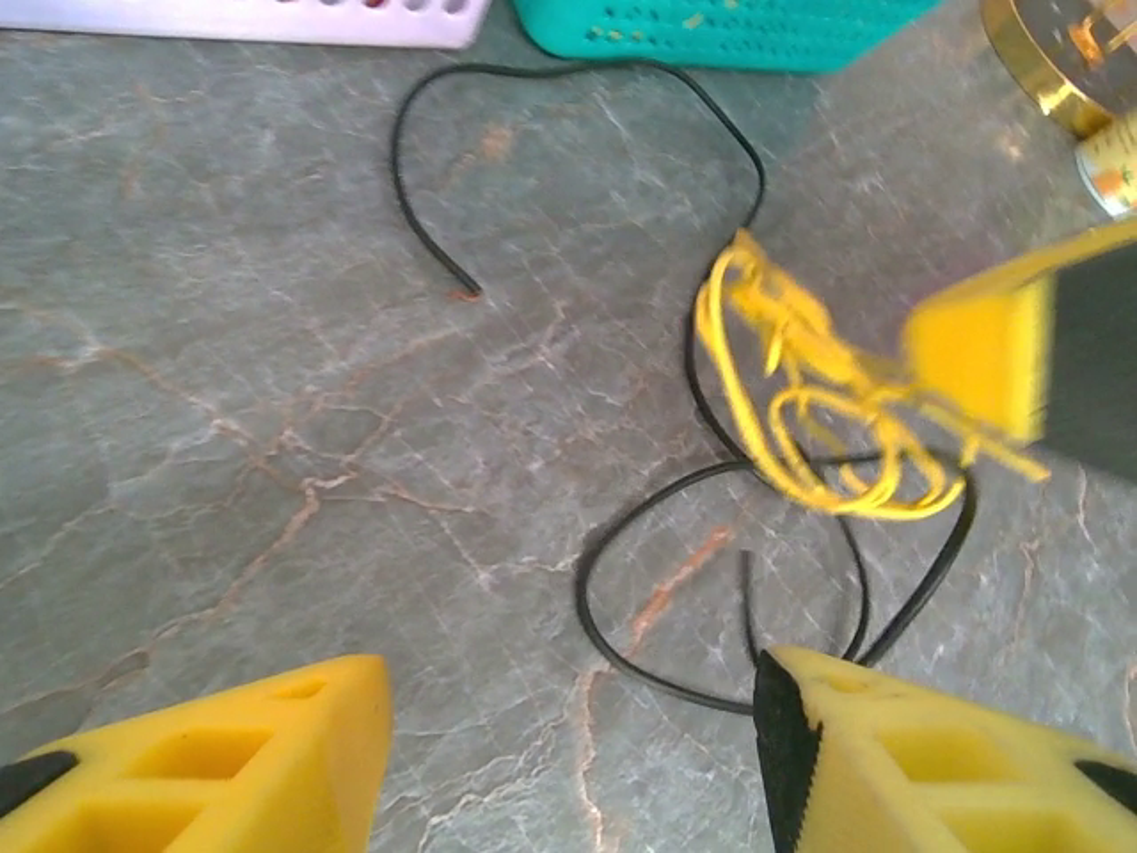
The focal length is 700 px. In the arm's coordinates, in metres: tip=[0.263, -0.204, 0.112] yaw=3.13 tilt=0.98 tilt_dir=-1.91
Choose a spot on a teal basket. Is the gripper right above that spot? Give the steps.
Teal basket: pixel (720, 34)
Going straight down, the gripper lands at: (403, 724)
Offset right in the image ≈ 0.103 m
Offset up in the image ≈ 0.277 m
Image right, in the arm's axes = (cos(yaw), sin(yaw)) = (cos(3.13), sin(3.13)) = (-1.000, 0.012)
Image up, in the arm's axes = (-sin(yaw), cos(yaw)) = (-0.012, -1.000)
Move = offset right × image right + offset up × image up = 0.103 × (-1.000, 0.012) + 0.277 × (-0.012, -1.000) = (-0.106, -0.276) m
New position = tip + move = (0.263, -0.204) + (-0.106, -0.276) = (0.157, -0.480) m
Length of the move = √((-0.106)² + (-0.276)²) = 0.296 m
Lined up (within 0.02 m)? 0.296 ≥ 0.02, so no
